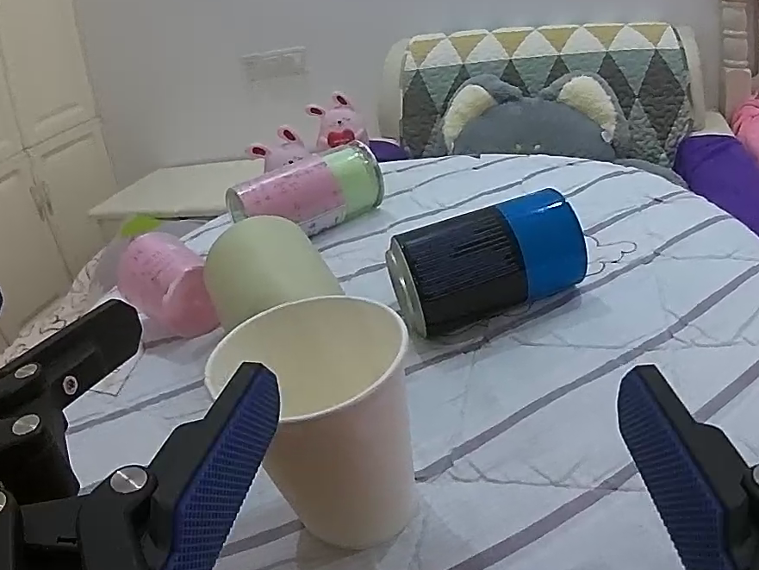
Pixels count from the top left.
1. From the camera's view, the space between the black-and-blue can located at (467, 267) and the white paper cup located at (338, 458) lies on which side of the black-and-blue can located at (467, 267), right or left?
left
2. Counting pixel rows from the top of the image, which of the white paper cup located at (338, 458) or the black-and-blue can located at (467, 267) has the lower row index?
the black-and-blue can
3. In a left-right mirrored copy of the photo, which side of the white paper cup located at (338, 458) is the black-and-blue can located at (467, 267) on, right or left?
left
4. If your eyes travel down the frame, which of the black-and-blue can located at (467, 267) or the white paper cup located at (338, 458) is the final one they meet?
the white paper cup
